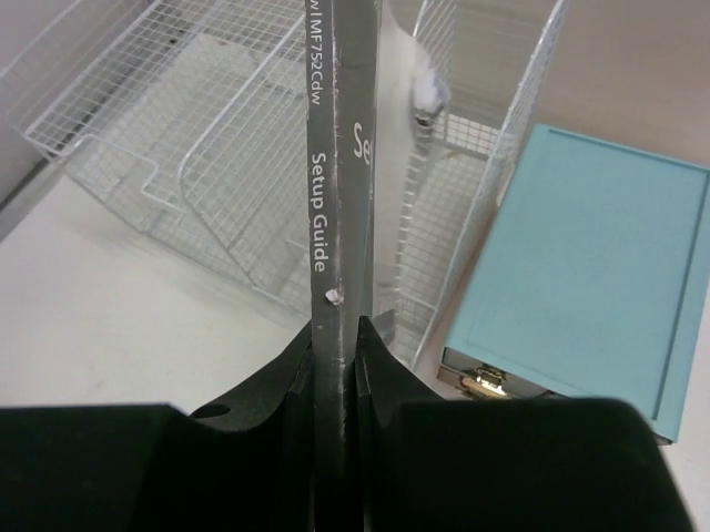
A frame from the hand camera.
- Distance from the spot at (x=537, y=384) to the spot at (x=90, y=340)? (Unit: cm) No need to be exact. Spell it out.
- Fifty centimetres.
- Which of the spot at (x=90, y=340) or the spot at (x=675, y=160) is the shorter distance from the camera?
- The spot at (x=675, y=160).
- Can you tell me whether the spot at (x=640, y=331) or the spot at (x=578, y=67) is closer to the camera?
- The spot at (x=640, y=331).
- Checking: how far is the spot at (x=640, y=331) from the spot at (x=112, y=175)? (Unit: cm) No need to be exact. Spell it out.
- Sixty-eight centimetres.
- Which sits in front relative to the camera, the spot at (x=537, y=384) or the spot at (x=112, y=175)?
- The spot at (x=537, y=384).
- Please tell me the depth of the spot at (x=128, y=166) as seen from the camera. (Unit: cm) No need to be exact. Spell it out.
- Sixty-four centimetres.
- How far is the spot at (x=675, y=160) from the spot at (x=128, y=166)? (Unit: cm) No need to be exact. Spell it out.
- Sixty-seven centimetres.
